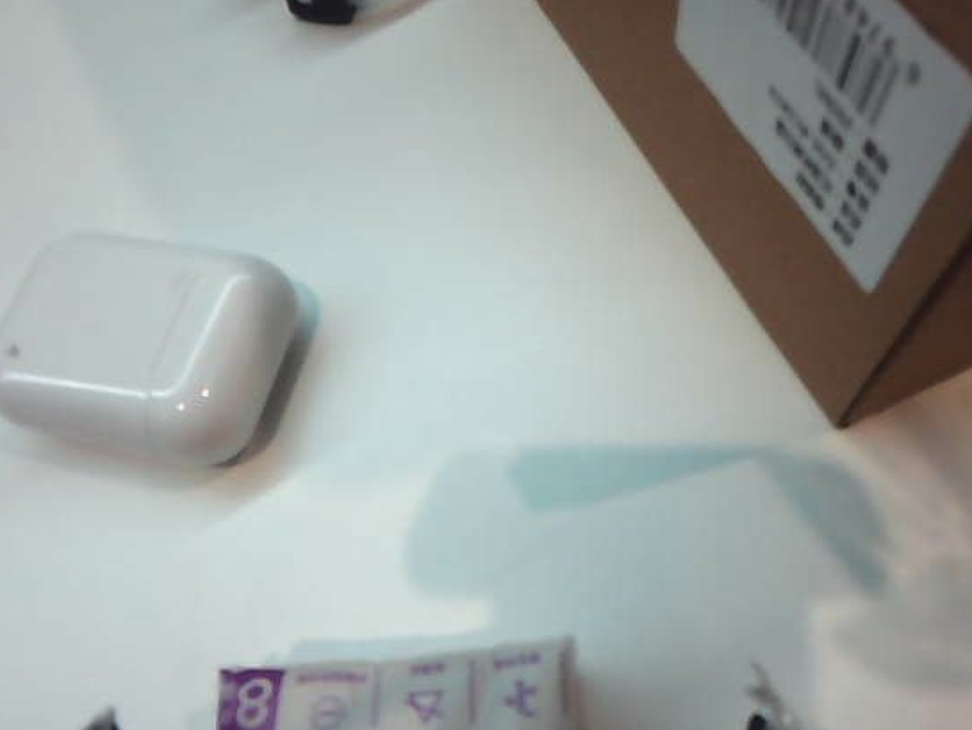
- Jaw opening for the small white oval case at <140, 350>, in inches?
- 2.0 in
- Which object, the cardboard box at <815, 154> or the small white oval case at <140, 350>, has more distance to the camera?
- The small white oval case
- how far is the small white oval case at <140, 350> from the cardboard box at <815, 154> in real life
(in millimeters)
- 117 mm
